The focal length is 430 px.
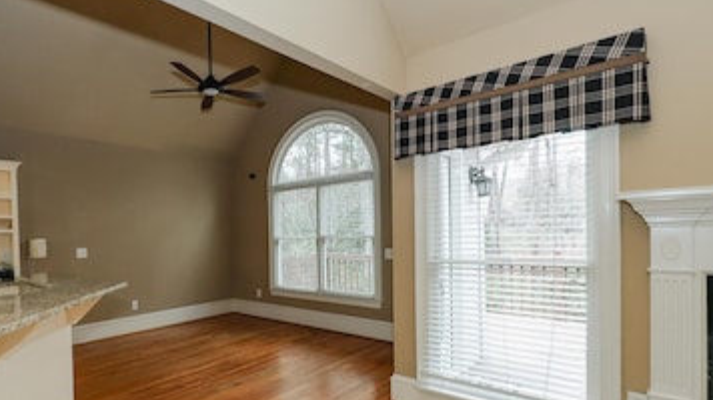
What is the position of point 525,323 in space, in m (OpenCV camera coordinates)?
(0.99, 0.78, 2.78)

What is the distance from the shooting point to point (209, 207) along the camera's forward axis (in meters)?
6.45

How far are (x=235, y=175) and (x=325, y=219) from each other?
1923 mm

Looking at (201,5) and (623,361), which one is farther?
(623,361)

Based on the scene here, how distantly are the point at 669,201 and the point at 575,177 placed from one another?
1.50 ft

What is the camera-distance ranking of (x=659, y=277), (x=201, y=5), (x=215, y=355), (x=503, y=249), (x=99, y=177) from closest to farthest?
(x=201, y=5), (x=659, y=277), (x=503, y=249), (x=215, y=355), (x=99, y=177)

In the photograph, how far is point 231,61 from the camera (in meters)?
5.13

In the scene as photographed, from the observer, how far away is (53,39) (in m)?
3.70

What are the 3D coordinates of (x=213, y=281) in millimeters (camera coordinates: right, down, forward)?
(-2339, 1308, 6388)

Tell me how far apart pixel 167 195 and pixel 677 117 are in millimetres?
5486

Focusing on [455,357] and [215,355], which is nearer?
[455,357]

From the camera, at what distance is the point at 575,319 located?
265 centimetres

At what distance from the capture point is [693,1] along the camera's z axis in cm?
254

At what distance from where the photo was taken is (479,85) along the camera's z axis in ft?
9.53

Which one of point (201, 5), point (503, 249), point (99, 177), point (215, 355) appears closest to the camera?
point (201, 5)

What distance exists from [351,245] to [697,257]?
374 centimetres

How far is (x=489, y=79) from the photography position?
289 cm

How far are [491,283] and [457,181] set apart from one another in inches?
27.9

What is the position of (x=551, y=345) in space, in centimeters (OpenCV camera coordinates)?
(111, 89, 270)

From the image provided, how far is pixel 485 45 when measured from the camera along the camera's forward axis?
3024 millimetres

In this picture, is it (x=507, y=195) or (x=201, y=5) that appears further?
(x=507, y=195)

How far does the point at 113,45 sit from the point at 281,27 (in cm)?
290

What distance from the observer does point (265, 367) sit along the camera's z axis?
155 inches
